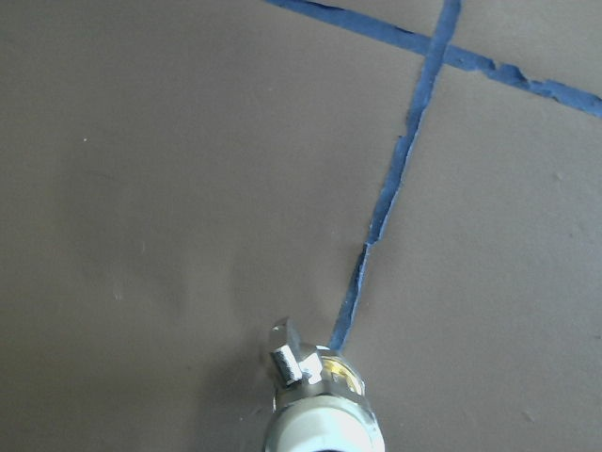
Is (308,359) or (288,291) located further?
(288,291)

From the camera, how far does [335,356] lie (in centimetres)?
22.1

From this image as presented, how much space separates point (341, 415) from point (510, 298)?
0.414 ft

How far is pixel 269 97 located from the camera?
0.742 ft

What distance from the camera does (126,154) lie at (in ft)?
0.74

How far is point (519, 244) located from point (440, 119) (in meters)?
0.08

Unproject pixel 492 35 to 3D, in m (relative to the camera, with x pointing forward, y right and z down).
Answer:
(0.227, 0.099, -0.100)

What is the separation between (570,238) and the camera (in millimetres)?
229

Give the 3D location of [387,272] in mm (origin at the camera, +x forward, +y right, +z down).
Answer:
(228, 45, 23)

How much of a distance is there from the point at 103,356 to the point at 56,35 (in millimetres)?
168

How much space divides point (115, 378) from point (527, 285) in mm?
220

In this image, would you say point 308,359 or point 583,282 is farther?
point 583,282

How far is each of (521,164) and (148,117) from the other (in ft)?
0.64

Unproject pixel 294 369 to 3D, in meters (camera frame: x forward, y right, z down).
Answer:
(0.173, -0.003, 0.056)

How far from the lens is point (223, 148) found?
226 mm

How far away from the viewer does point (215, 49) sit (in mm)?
226

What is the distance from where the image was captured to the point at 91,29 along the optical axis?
22.5 centimetres

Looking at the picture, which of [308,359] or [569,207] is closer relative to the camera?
[308,359]

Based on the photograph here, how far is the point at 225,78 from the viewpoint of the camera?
22.6 cm

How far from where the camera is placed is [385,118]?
227 millimetres

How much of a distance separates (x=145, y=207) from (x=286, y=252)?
0.08 m
